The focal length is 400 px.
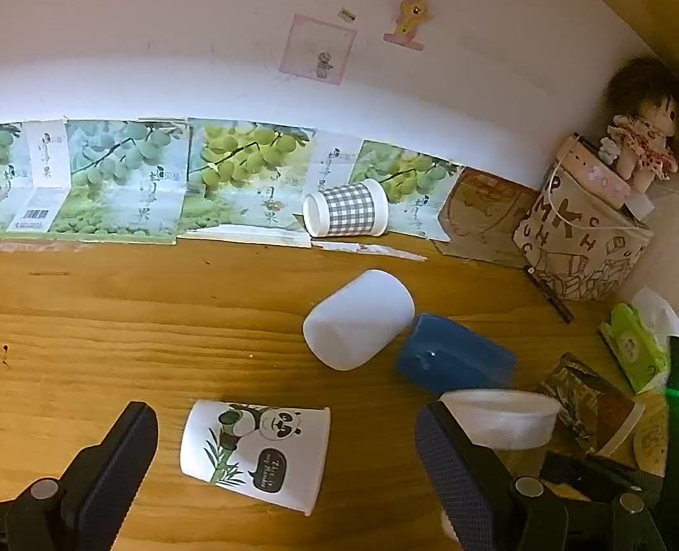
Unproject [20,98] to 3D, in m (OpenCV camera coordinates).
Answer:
(-0.353, -0.217, 0.309)

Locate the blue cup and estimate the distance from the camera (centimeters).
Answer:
(455, 355), 31.8 centimeters

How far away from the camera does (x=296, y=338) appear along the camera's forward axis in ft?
1.14

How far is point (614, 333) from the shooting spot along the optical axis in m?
0.49

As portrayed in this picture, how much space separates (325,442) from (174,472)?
0.11m

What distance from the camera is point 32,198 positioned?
0.37 m

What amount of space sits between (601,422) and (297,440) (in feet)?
1.00

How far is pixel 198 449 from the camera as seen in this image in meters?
0.20

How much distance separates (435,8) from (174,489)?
52.0cm

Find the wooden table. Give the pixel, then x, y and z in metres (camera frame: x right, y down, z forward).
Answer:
(25, 362), at (-0.250, 0.067, 0.237)

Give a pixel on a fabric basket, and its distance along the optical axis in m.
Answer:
(584, 238), 0.486 m

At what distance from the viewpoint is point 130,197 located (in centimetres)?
42.2

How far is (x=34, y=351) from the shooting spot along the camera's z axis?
9.75 inches

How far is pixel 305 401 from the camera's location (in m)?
0.30

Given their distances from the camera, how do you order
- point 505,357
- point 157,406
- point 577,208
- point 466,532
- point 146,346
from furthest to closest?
point 577,208, point 505,357, point 146,346, point 157,406, point 466,532

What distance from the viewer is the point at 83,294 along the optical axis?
305 millimetres

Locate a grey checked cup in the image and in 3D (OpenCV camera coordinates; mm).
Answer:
(349, 208), at (12, -76, 440)

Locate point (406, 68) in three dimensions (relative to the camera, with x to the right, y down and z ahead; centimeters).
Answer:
(8.6, -24.1, 41.4)

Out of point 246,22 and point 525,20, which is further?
point 525,20

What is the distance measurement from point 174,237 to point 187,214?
46 mm

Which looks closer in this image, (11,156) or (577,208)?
(11,156)

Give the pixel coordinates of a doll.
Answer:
(645, 129)

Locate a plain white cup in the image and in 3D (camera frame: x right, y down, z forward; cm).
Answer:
(359, 319), at (1.6, 3.5, 31.7)
